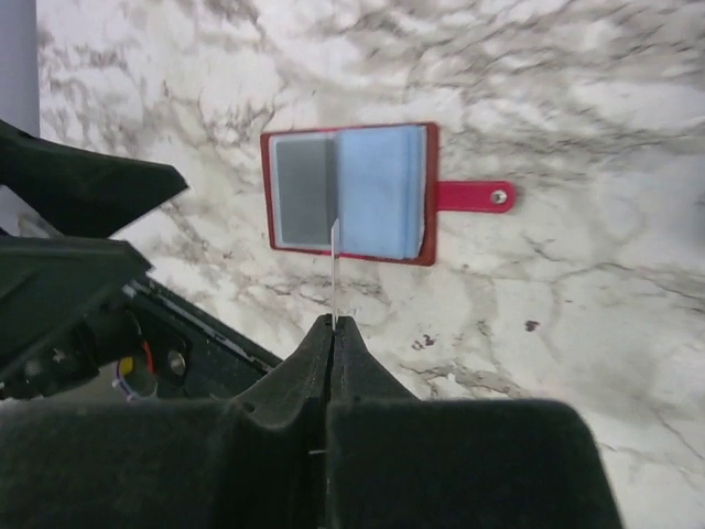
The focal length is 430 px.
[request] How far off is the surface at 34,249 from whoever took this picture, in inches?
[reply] 5.9
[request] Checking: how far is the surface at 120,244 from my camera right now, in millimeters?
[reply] 160
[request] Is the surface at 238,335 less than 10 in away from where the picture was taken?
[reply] no
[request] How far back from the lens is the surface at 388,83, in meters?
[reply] 0.315
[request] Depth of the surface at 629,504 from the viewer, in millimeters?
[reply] 291
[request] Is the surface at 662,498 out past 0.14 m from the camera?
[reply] yes
